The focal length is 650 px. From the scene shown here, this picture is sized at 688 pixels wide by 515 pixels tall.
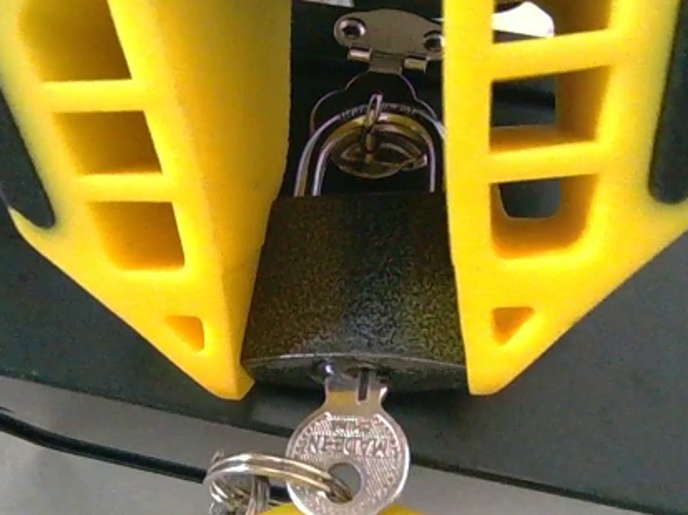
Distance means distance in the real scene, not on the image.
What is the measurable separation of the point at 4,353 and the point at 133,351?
21mm

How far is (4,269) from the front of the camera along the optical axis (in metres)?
0.11

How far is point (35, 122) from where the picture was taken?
0.07 meters

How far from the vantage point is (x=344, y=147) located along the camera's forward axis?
11.5cm

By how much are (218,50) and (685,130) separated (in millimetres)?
51

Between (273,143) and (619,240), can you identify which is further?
(273,143)

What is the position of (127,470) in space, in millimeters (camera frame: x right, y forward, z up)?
(-93, 272, -91)

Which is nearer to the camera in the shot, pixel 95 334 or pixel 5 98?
pixel 5 98

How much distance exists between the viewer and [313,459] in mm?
85

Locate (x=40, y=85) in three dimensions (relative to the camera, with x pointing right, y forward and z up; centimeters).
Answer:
(-3.1, 6.6, 1.7)

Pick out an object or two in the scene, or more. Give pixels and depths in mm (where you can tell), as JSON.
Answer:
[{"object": "key ring", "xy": [238, 482]}, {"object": "dark padlock", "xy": [351, 294], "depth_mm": 88}]

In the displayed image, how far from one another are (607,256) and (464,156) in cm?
2.0

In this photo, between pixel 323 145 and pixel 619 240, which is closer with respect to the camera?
pixel 619 240

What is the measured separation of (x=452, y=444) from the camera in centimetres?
9.8

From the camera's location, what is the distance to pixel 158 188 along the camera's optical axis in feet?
0.24

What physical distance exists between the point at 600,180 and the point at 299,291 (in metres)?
0.04

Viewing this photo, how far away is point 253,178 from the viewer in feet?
0.29

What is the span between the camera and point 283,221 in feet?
0.31
